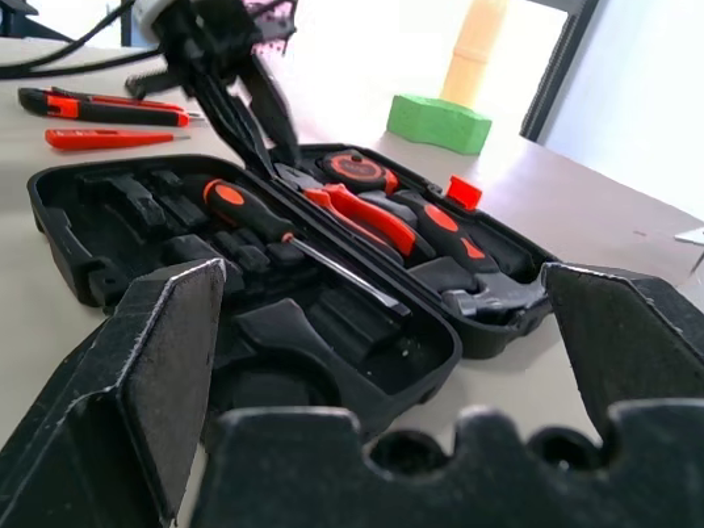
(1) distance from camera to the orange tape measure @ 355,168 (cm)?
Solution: Somewhere near 43.3 cm.
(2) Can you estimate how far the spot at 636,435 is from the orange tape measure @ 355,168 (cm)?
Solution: Roughly 39.5 cm in a straight line.
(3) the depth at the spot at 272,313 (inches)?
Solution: Looks like 10.1 in.
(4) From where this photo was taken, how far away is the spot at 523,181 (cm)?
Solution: I'd say 61.1 cm.
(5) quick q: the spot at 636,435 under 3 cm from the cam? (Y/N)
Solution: N
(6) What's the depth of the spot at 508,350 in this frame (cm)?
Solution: 31.8 cm.
